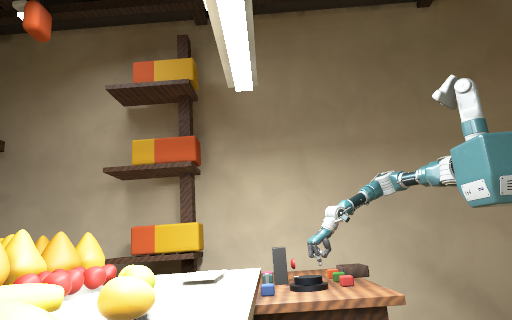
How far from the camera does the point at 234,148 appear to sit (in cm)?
325.8

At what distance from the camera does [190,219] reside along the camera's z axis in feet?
9.55

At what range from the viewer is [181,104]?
10.285ft

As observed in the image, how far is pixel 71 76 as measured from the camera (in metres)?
3.47

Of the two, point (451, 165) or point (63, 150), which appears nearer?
point (451, 165)

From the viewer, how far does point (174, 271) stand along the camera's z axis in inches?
119.51

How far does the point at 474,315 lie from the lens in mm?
2882

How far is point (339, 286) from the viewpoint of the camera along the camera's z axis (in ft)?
4.59

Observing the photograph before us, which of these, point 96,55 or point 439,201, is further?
point 96,55

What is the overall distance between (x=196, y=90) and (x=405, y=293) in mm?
2490

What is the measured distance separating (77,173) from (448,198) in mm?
3323

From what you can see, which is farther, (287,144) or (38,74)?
(38,74)

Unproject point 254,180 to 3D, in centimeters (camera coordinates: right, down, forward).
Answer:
(-1.3, 18.4, 318.6)

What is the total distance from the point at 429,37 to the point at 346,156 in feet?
4.79

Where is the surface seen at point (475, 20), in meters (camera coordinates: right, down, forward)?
(2.139, -1.359, 3.461)

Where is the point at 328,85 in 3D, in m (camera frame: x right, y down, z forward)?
(0.686, -0.705, 3.363)

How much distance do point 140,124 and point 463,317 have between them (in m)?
3.24

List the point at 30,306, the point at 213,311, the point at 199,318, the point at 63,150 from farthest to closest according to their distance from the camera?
the point at 63,150 > the point at 213,311 > the point at 199,318 > the point at 30,306

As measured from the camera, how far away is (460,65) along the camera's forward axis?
3.36 metres

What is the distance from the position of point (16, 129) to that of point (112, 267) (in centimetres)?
257.0

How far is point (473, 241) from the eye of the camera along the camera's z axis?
9.870 ft

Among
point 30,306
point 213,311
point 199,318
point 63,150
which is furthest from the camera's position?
point 63,150

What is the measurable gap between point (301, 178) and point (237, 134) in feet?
2.34
